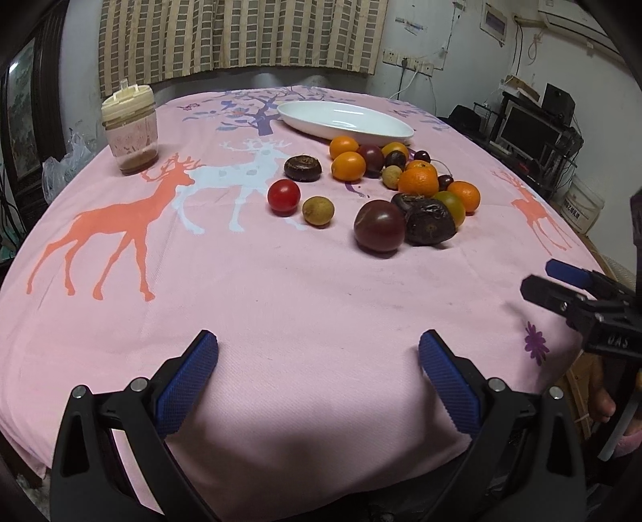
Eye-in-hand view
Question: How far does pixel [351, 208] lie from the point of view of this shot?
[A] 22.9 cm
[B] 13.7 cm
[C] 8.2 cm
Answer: [A]

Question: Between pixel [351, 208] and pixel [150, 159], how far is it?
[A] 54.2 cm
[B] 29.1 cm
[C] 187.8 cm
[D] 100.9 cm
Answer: [B]

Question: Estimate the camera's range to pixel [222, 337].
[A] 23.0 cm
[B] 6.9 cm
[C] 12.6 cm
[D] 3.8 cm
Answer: [C]

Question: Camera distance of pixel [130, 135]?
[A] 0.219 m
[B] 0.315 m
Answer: [A]

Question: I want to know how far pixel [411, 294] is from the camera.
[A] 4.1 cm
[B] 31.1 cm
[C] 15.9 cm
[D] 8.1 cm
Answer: [C]

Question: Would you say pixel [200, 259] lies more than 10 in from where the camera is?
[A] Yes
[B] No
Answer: [B]

